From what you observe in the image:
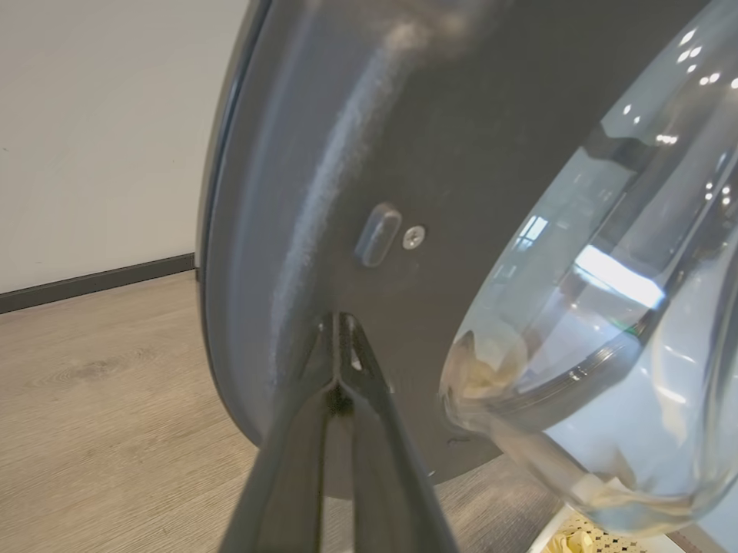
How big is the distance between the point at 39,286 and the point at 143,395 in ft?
1.121

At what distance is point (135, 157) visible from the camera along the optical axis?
650 mm

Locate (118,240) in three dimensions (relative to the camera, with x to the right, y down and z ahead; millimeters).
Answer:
(-514, -73, 737)

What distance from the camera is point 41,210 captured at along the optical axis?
1.958 ft

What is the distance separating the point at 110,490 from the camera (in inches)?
18.88

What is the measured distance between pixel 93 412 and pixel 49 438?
0.208 feet

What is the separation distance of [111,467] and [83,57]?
1.947 ft

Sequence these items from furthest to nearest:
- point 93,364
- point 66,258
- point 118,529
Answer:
point 66,258
point 93,364
point 118,529

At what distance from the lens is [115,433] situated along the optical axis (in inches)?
21.08

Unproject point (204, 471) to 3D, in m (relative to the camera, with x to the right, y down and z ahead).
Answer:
(-0.232, 0.277, 0.524)

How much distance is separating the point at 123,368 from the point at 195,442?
19.4 cm

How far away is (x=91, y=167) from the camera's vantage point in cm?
60.9

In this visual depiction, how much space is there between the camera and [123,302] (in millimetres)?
721

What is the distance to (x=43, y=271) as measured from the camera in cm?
67.0

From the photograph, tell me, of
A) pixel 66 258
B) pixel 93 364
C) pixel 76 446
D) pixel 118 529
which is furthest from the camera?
pixel 66 258

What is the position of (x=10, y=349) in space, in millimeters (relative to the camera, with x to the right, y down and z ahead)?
(-617, 128, 595)

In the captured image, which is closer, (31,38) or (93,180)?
(31,38)

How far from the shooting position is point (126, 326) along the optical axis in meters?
0.678

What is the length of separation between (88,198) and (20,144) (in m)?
0.141

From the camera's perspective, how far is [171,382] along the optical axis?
2.019 feet

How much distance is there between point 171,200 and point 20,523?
1.884 feet

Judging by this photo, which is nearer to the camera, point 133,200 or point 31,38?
point 31,38
